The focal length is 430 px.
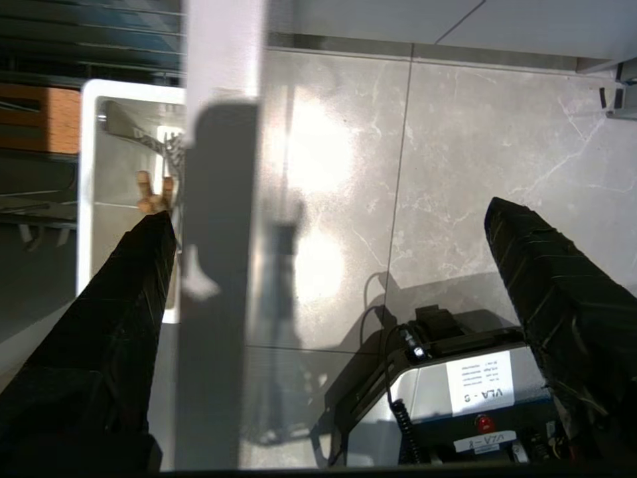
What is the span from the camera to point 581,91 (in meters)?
0.808

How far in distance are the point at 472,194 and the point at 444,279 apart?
0.173 m

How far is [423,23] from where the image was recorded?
0.557 metres

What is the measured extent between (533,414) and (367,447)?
0.873 ft

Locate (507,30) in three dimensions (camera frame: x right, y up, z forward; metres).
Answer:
(0.243, 0.269, 0.573)

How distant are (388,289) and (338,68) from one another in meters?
0.431

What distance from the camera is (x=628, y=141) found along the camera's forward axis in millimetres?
838

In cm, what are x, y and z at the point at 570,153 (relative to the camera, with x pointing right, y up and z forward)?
(47.2, 16.1, 83.6)

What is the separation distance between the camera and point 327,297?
33.86 inches

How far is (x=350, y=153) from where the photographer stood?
0.812 m

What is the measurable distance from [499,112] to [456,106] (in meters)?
0.081

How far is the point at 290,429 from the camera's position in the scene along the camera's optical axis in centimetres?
96.3

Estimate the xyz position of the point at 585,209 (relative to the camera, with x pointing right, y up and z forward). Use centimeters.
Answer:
(51.6, 5.7, 86.3)

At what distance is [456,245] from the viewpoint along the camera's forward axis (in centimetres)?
85.4

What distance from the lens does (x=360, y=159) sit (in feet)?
2.676

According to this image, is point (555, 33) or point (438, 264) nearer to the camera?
point (555, 33)

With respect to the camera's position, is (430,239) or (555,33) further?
(430,239)

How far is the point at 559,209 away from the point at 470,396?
0.418 metres

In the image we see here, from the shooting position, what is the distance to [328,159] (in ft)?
2.668

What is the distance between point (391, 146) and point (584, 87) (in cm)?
36.0
